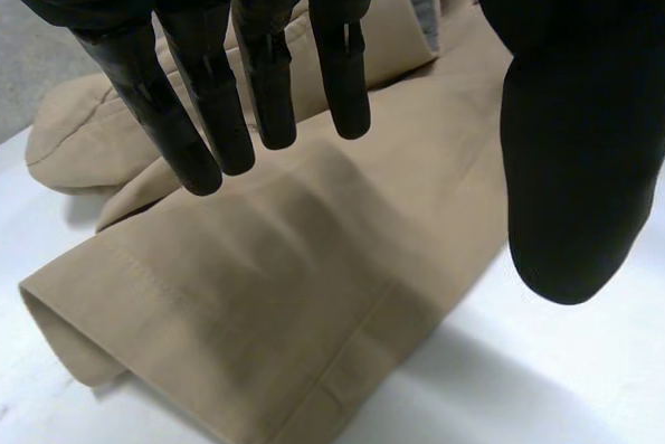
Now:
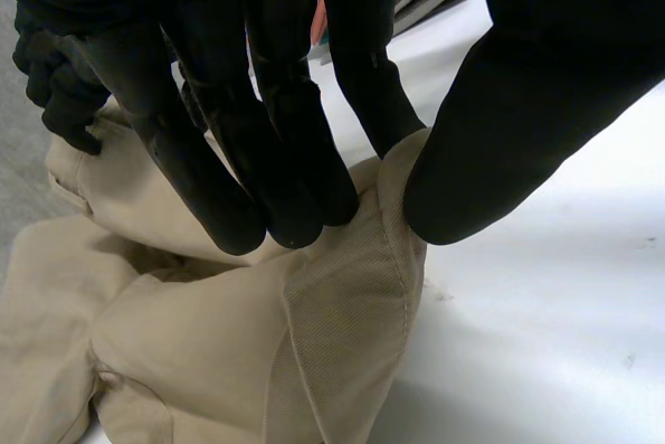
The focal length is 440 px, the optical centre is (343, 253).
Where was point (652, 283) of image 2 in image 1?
out of view
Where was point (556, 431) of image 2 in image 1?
[527, 295]
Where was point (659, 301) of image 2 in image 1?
out of view
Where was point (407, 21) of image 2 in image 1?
out of view
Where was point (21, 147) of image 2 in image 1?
out of view
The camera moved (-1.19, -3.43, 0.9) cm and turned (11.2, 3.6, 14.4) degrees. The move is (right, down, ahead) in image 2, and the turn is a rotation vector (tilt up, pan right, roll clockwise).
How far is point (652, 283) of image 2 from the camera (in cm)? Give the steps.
Match in image 1: out of view, so can't triangulate
Depth by eye ≈ 18.1 cm
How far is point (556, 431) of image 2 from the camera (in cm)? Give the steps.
Match in image 1: (527, 295)
Lens distortion: small
Without the rotation = (527, 295) rotated by (-11.2, -3.6, -14.4) degrees = (515, 337)
Disparity in y = 337 - 431 = -94 px
Pixels from centre = 337 - 253 = 84 px
Depth = (focal length × move down - pixels from centre × move ahead) / disparity = (440 × (-3.43) - 84 × 0.9) / (-94) = (-1509.2 - 75.6) / (-94) = -1584.8 / (-94) = 16.9 cm
